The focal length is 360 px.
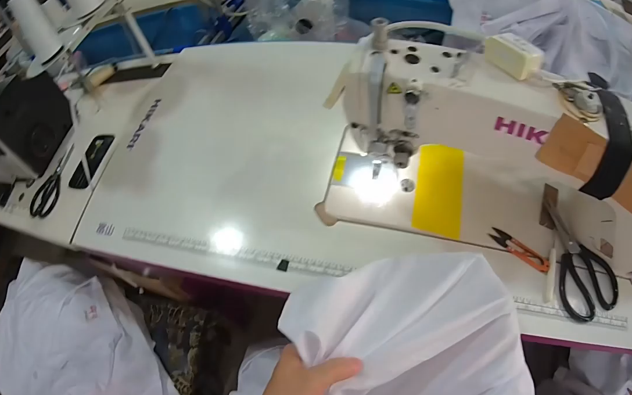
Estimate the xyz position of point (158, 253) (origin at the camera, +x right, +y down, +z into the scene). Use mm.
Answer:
(-251, 78, 523)

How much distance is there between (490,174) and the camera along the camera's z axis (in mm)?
513

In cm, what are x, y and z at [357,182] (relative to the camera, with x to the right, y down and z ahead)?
(6.1, -2.3, 53.3)

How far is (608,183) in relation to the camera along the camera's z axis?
0.972 feet

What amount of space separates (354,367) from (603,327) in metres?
0.37

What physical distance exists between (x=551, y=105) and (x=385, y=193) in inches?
10.77

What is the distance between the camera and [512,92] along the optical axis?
0.31 metres

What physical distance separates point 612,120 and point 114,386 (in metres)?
0.93

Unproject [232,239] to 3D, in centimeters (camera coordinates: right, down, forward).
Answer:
(-12.3, 5.9, 51.2)

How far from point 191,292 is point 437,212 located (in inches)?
22.38

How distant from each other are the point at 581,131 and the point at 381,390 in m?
0.38

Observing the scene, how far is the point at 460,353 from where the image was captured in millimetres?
343

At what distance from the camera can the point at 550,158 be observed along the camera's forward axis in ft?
1.02

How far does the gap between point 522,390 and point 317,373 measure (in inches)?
9.44

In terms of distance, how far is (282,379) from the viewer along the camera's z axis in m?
0.33

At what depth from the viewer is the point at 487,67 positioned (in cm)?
32.4

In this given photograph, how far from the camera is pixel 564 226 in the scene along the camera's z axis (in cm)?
44.0

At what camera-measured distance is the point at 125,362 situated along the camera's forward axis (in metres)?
0.63
